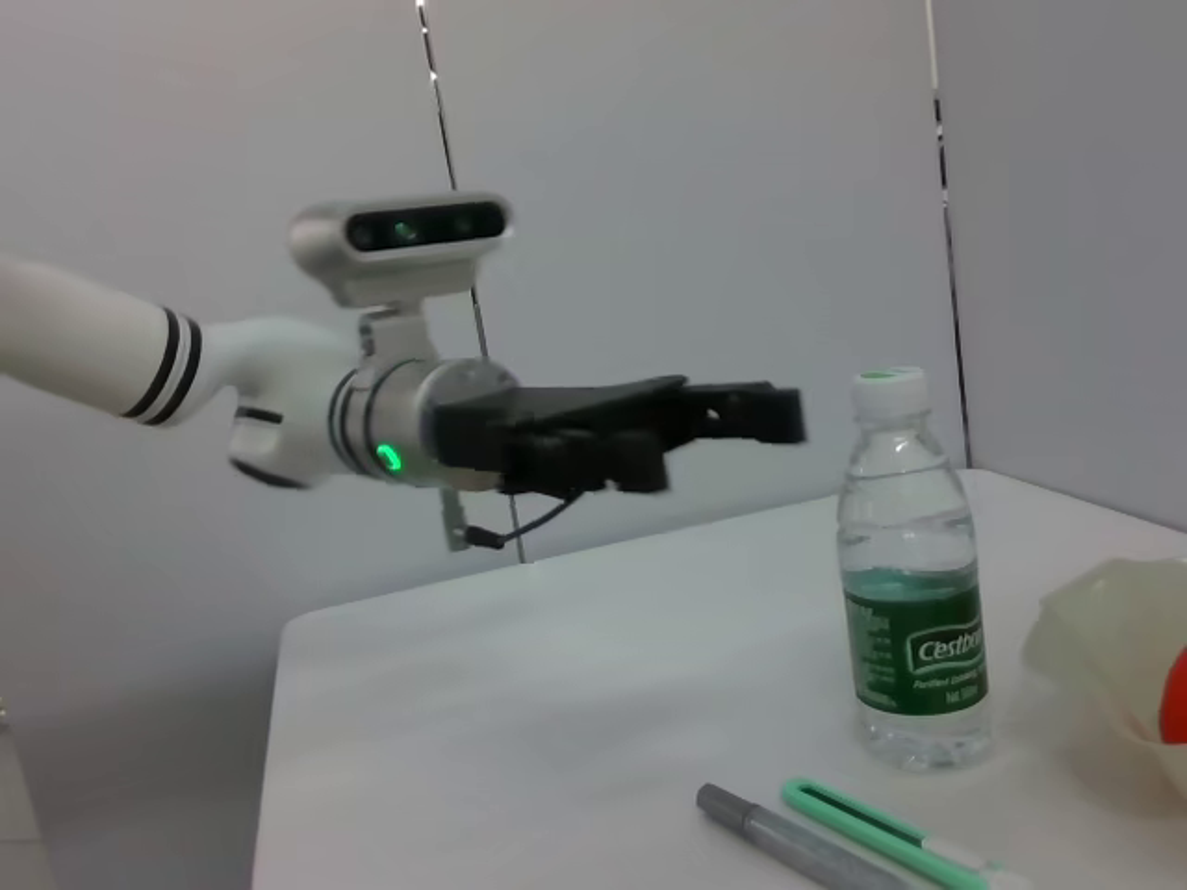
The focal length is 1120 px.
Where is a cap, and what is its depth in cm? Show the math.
Position in the image: (887, 394)
Opposite edges: (853, 397), (927, 389)
Span in pixels = √((927 − 853)² + (397 − 389)²) = 74 px
True span ≈ 3.0 cm
Distance from the camera = focal length × true span ÷ span in pixels = 1120 × 3.0 ÷ 74 = 45.4 cm
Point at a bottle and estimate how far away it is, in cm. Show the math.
Position in the image: (904, 520)
Opposite edges: (891, 370), (927, 771)
Span in pixels = √((927 − 891)² + (771 − 370)²) = 403 px
True span ≈ 17.8 cm
Distance from the camera = focal length × true span ÷ span in pixels = 1120 × 17.8 ÷ 403 = 49.5 cm
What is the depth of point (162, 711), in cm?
86.0
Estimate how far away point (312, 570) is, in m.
0.872
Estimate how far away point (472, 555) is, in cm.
90.6
